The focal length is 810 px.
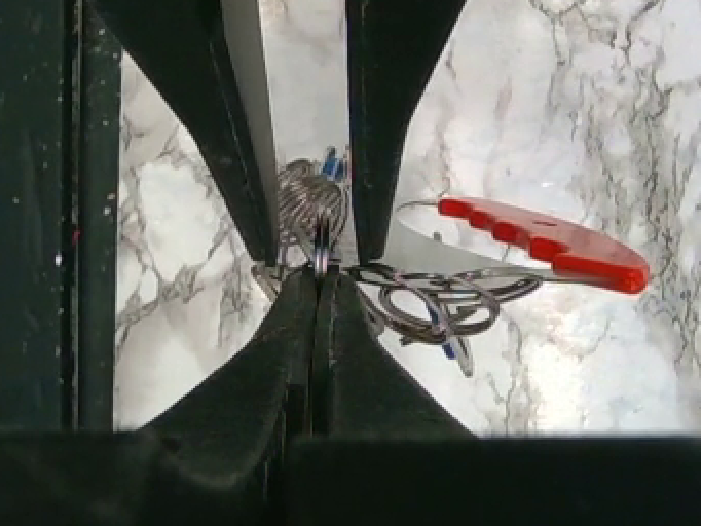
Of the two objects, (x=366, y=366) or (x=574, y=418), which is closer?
(x=366, y=366)

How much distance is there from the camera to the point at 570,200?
362mm

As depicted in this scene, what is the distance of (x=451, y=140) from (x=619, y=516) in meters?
0.341

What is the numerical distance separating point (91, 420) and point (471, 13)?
10.90 inches

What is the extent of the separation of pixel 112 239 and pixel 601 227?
235 mm

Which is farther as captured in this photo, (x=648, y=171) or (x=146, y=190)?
(x=146, y=190)

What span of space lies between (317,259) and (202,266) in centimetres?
24.7

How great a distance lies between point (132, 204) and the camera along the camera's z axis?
0.395 m

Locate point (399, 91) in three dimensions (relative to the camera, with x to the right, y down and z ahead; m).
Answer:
(0.007, -0.025, 0.114)

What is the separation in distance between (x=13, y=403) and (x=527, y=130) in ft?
0.964

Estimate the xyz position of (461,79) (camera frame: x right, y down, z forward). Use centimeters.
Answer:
(5.0, -8.3, 35.9)

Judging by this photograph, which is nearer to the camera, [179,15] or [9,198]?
[179,15]

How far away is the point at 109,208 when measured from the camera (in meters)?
0.400

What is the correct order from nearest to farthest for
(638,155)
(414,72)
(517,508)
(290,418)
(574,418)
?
(517,508) < (290,418) < (414,72) < (638,155) < (574,418)

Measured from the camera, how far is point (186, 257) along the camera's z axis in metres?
0.396

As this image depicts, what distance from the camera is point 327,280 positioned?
0.473 ft

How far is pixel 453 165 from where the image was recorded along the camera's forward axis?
14.46 inches

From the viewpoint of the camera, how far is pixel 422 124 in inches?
14.40

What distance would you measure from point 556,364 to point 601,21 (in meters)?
0.157

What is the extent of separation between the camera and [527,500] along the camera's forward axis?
33 mm

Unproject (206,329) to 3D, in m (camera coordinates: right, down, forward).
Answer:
(-0.071, 0.032, 0.401)

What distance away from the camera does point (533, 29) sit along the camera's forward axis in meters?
0.350

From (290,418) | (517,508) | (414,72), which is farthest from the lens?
(414,72)
